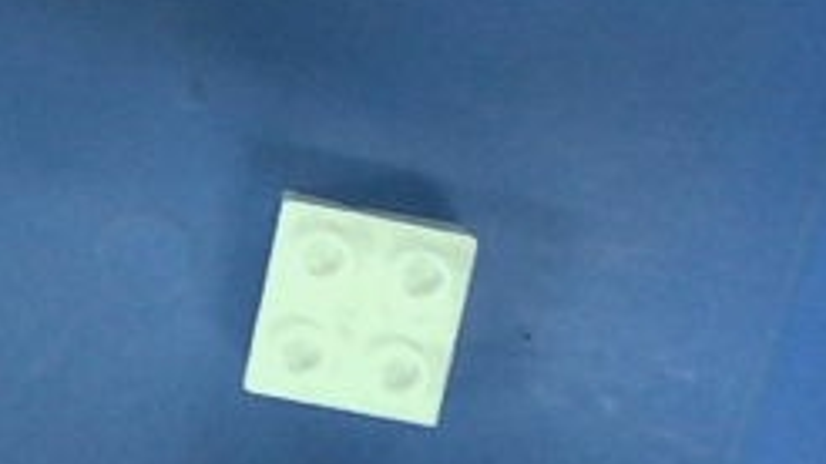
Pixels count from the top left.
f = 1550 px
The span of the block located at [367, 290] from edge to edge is 3.2 centimetres.
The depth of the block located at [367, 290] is 25.2 centimetres.
